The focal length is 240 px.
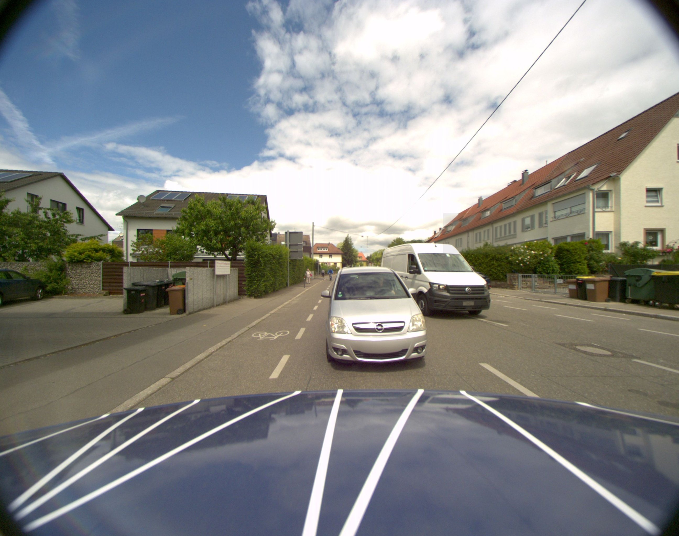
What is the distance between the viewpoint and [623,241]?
16.3m

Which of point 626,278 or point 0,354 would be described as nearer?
point 0,354

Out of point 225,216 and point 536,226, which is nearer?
point 225,216

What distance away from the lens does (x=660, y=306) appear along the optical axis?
8625 millimetres

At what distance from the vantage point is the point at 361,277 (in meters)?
5.11

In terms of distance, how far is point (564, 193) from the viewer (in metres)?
19.8

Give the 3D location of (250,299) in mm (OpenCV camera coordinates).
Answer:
(-4691, 1480, 12359)

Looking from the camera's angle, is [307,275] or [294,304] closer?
[294,304]

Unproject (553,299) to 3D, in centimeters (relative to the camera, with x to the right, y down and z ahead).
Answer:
(1082, 147, 1213)

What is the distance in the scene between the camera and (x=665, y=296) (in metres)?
8.31

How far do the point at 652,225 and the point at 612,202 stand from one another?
2.78 m

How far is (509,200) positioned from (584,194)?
12.3 metres

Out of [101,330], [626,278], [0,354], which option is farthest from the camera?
[626,278]

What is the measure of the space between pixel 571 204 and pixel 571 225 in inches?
64.5

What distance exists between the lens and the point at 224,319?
8.03 m

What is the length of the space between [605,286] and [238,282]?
16884mm

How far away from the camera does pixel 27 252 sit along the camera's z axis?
55.4 feet

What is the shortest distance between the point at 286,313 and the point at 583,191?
22.6 metres

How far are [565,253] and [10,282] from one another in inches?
1175

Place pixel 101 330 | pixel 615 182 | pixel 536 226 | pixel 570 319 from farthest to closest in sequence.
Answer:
pixel 536 226 → pixel 615 182 → pixel 570 319 → pixel 101 330

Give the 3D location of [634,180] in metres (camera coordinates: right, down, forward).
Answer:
(19.95, -6.15, 16.22)

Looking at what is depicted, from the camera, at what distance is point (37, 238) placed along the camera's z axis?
16.2 m

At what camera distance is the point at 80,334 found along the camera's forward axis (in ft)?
20.1
